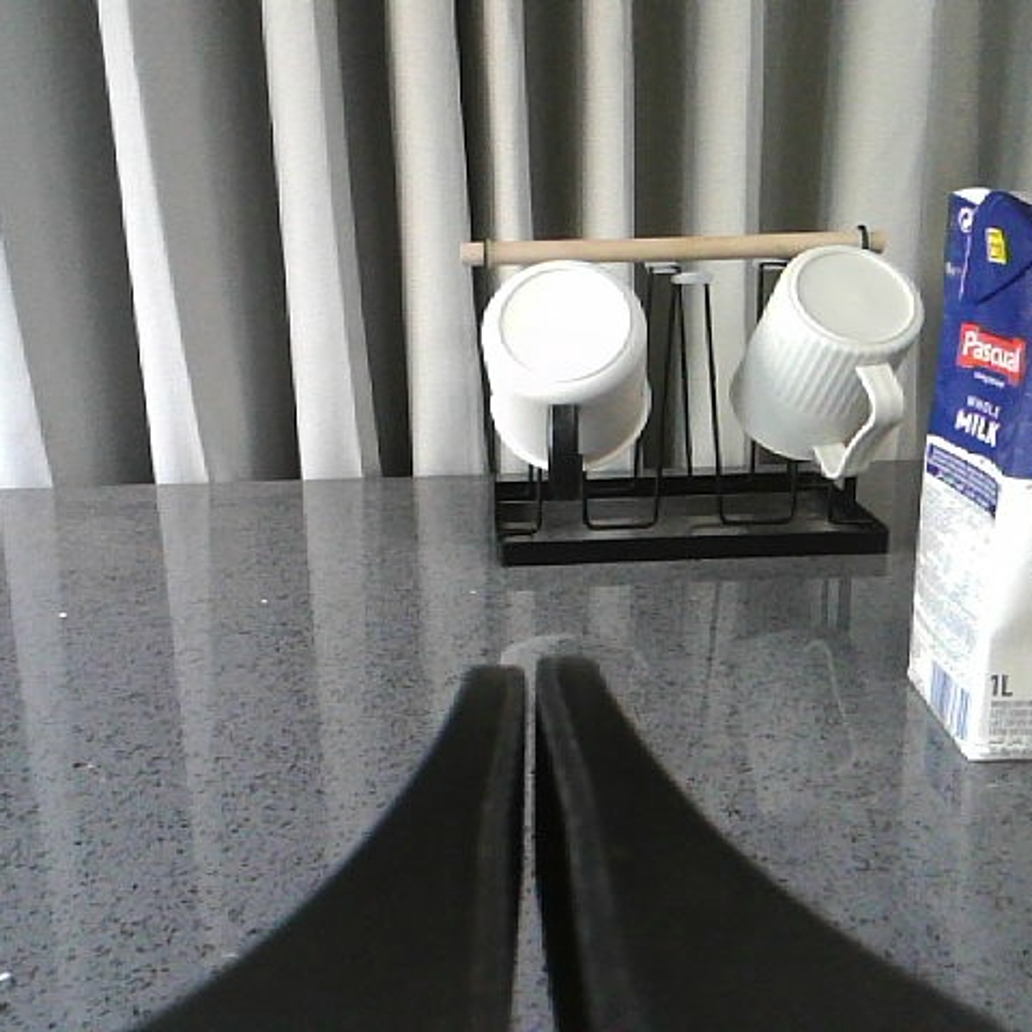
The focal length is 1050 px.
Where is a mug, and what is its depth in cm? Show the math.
Pixel: (813, 388)
Edge pixels: (789, 456), (881, 257)
Size in pixels = sqrt((881 - 789)**2 + (456 - 257)**2) = 219 px
True size ~ 11.6 cm
Distance = focal length * true size / size in pixels = 1050 * 11.6 / 219 = 55.6 cm
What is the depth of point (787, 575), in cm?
56.3
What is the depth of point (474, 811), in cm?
8.1
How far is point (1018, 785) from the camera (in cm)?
36.7
